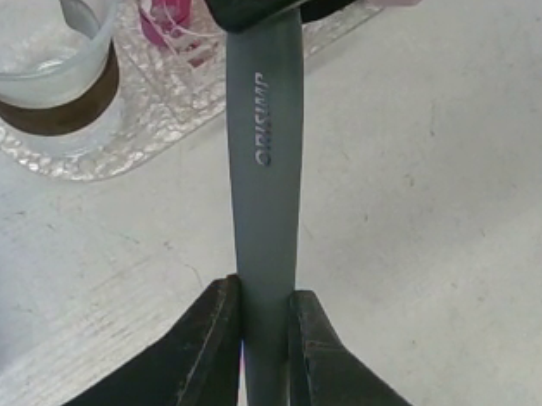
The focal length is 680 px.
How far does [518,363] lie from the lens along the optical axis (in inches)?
15.06

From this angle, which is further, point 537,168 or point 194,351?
point 537,168

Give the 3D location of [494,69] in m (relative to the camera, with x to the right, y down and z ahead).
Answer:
(0.145, -0.086, 0.439)

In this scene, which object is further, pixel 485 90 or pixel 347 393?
pixel 485 90

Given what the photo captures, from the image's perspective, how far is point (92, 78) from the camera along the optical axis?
1.046ft

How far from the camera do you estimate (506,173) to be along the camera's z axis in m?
0.417

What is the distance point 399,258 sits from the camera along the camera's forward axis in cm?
39.3

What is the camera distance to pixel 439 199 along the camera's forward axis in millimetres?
407

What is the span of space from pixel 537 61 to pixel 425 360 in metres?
0.214

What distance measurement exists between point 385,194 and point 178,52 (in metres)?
0.151

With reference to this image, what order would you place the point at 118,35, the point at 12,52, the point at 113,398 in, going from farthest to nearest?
1. the point at 118,35
2. the point at 12,52
3. the point at 113,398

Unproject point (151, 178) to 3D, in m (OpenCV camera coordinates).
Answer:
(-0.068, -0.013, 0.389)

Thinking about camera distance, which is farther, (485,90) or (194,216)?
(485,90)

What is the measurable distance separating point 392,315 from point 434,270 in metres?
0.037

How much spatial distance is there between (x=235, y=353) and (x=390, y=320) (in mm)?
262

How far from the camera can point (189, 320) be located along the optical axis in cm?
11.8

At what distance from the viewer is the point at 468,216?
406 mm

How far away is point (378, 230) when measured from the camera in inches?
15.60

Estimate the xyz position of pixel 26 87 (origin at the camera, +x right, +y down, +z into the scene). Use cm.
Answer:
(-10.3, -4.9, 29.0)

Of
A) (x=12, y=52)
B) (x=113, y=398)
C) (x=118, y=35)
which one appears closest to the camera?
(x=113, y=398)

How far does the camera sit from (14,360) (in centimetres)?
35.1

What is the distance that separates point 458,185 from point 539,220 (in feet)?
0.179

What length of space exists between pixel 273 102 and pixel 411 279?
0.917 ft
